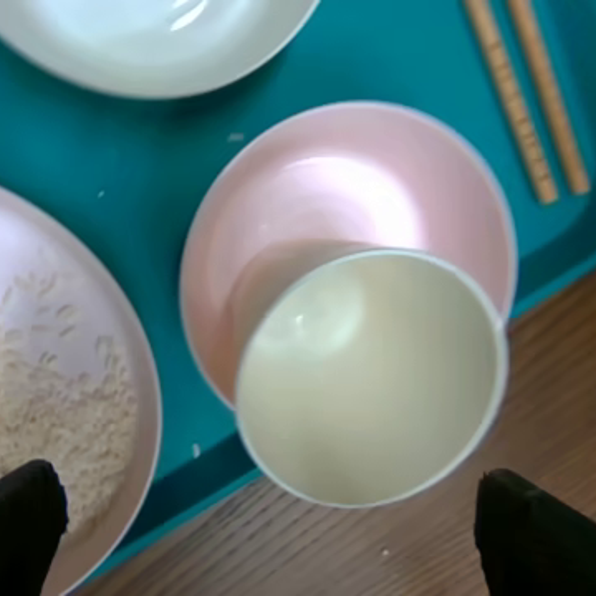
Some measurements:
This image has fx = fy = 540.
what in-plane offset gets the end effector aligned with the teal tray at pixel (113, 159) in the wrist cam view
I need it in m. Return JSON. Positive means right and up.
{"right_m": -0.059, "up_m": 0.031}
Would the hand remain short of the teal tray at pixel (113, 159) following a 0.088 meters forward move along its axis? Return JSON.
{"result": true}
